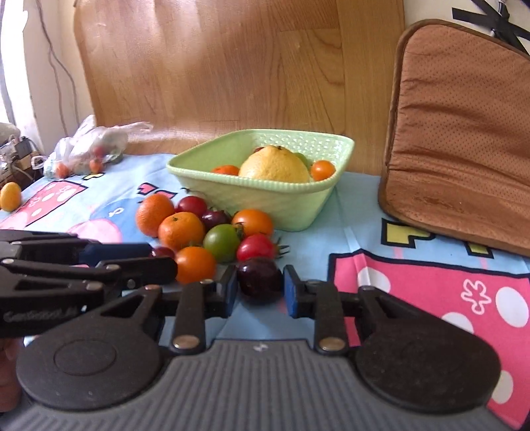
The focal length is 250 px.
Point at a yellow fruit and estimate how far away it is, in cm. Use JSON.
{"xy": [275, 163], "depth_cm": 19.7}
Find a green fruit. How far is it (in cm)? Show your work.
Position in the image: (221, 241)
Edge pixels: (211, 229), (235, 254)
Size in pixels = √((235 − 211)² + (254 − 229)²) = 35 px
Physical size ≈ 2.6 cm
Distance from the camera = focal length × physical size / size in pixels = 250 × 2.6 / 35 = 18.6 cm
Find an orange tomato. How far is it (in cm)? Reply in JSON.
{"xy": [323, 169], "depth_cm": 25.5}
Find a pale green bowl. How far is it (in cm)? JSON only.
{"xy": [293, 205], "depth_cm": 18.5}
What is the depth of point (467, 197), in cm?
21.2
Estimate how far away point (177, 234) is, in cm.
18.0
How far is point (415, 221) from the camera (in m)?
0.188
